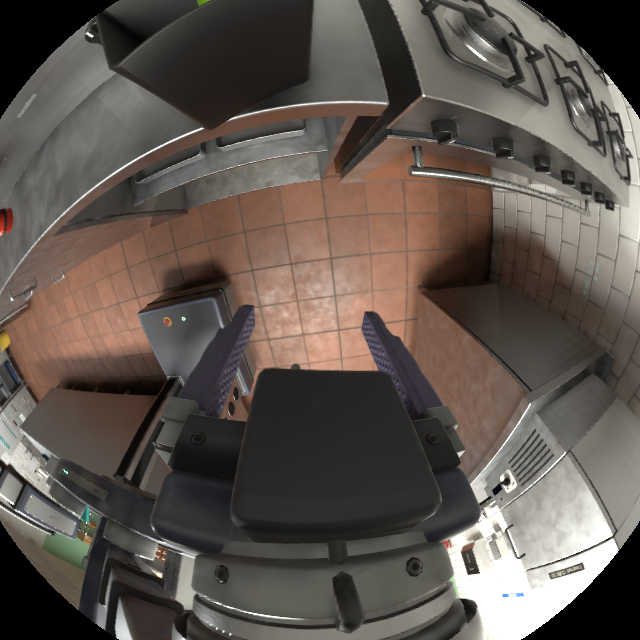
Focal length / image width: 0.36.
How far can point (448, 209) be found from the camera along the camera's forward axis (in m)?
0.982

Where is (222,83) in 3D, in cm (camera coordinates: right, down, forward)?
(-6.4, -15.5, 8.0)

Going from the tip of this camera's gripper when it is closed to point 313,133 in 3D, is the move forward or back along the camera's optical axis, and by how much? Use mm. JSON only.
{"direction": "forward", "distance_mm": 260}

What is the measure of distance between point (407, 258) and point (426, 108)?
0.991m

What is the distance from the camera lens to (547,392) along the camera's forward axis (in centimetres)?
36.0

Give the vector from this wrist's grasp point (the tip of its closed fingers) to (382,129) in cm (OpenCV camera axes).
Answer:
(11.9, -33.7, 12.6)

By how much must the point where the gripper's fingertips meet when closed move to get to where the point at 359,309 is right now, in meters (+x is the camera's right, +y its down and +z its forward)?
(0.221, -0.055, 1.046)

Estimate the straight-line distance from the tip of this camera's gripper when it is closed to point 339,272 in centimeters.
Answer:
98.5

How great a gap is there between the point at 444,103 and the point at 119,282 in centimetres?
166.5

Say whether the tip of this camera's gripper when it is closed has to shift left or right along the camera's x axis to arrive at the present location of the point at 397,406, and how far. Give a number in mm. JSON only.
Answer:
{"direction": "right", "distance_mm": 23}

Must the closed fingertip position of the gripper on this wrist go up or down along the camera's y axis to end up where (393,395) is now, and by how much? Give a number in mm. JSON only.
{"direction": "down", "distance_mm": 17}

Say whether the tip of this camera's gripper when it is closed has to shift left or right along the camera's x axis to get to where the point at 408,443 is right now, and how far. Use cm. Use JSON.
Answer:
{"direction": "right", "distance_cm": 2.3}

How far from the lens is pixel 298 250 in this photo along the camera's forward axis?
105.8 centimetres

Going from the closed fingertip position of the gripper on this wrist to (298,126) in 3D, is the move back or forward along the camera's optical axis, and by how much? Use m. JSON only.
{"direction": "forward", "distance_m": 0.246}

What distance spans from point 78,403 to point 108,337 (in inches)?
34.72

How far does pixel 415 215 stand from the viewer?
3.279 ft

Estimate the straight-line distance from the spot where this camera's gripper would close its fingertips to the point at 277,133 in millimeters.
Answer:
529

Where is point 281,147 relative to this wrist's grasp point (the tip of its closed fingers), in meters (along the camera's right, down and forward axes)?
(-0.086, -0.421, 0.273)

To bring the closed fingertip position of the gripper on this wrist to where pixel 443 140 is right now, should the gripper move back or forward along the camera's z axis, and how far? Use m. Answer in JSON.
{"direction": "forward", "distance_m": 0.047}

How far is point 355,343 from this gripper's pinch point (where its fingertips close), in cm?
116.9
